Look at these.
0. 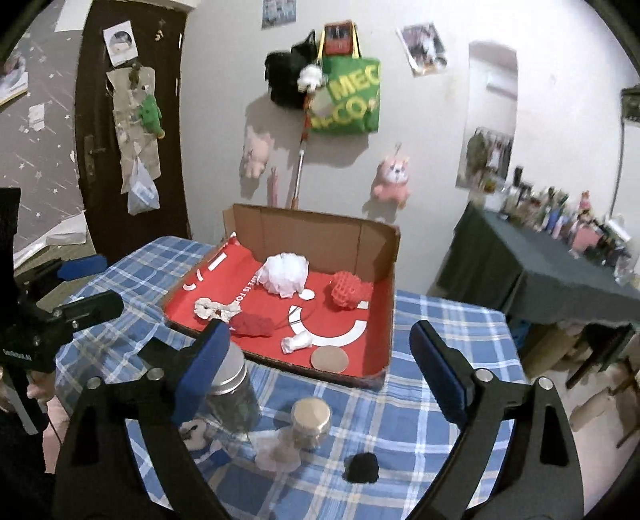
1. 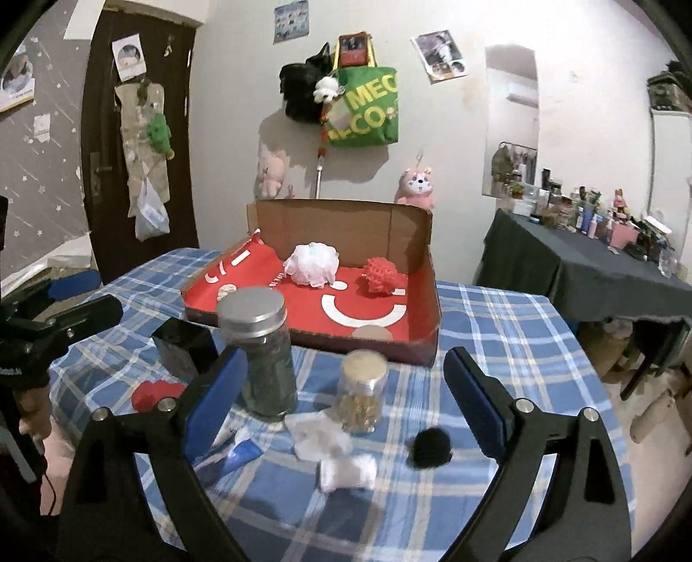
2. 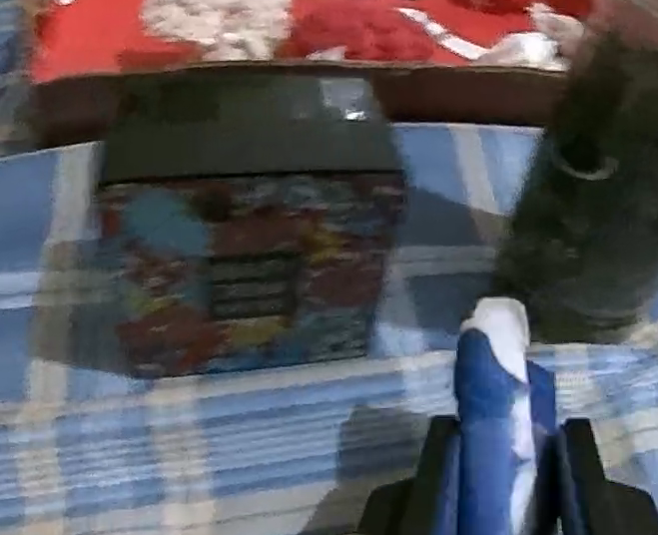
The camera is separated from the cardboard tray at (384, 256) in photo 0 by 48 centimeters.
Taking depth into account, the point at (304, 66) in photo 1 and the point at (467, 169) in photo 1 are 90 centimeters apart.
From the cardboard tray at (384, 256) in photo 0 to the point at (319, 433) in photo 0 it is 36 centimeters.
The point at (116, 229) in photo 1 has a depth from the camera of 100 centimeters.
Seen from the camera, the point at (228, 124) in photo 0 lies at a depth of 128 centimeters.
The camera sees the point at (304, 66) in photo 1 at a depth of 89 centimeters.
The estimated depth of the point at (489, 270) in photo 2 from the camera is 20 centimeters.
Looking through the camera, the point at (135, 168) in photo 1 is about 100 centimeters away.
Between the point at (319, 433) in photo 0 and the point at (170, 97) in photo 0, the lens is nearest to the point at (319, 433) in photo 0.
